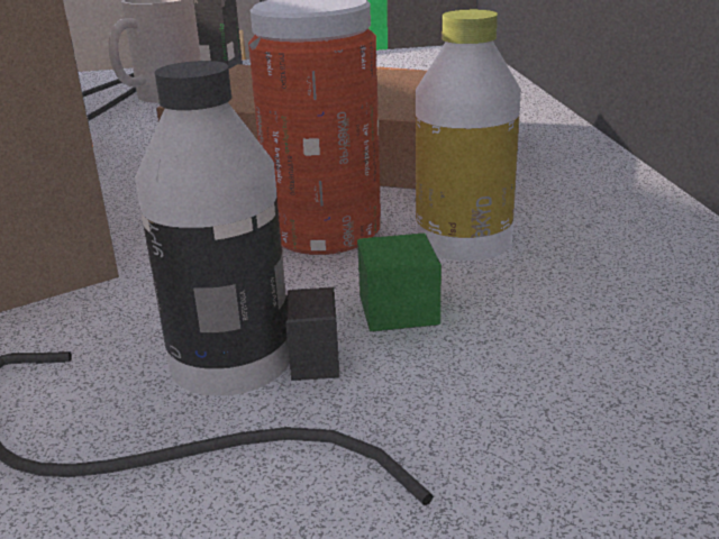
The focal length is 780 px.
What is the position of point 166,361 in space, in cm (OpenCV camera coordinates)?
(-9.5, 4.5, 38.3)

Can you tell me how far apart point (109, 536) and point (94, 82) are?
2.425ft

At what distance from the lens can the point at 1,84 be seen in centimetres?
39.0

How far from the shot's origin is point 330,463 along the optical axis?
1.029 feet

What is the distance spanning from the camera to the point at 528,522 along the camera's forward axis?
282 millimetres

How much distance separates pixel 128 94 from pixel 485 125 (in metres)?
0.531

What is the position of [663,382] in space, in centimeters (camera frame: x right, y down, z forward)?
(13.7, 5.1, 35.4)

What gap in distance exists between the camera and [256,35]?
43.7cm

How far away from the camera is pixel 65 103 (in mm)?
411

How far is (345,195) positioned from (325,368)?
0.134 meters

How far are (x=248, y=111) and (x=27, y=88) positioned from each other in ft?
0.687

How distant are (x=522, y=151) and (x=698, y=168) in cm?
14.8

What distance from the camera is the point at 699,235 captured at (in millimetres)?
487

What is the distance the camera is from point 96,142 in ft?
2.317

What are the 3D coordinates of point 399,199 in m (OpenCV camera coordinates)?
(0.028, -0.050, 0.557)

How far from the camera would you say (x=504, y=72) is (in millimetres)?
434

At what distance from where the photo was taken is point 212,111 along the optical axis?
0.315 m
